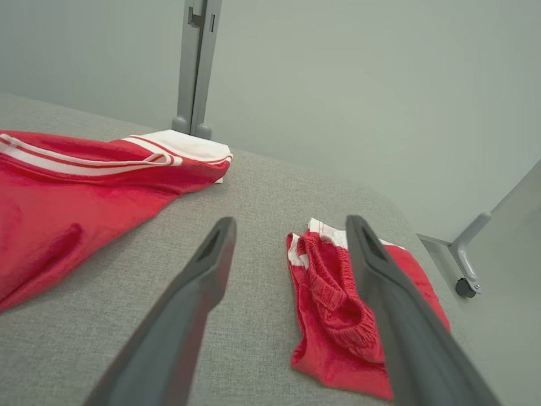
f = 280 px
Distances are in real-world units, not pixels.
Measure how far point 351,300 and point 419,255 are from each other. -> 22.6 cm
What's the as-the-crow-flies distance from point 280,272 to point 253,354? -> 8.5 cm
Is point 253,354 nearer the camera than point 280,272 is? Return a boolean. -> true
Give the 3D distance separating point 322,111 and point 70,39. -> 64.1 cm
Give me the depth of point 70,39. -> 65.5 cm
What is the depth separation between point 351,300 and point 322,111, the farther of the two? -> 51.0 cm
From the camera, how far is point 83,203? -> 24.8 cm
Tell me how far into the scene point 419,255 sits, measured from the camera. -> 40.0 cm
